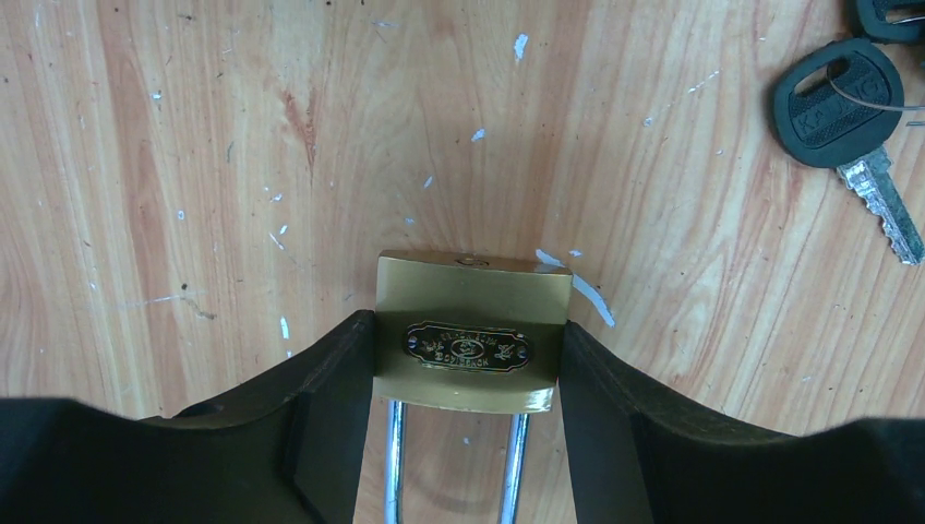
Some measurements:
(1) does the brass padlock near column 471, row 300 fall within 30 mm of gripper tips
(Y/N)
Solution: Y
